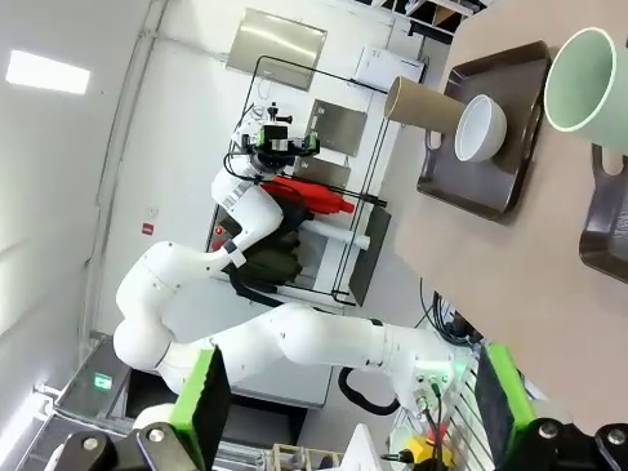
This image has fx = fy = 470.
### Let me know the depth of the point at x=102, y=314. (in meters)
4.29

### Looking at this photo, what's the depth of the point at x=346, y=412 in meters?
3.89

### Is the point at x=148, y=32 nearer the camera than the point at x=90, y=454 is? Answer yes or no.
No.

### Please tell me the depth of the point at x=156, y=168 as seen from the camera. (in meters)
4.11

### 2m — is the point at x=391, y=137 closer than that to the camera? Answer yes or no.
No.

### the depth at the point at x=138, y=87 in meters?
3.86

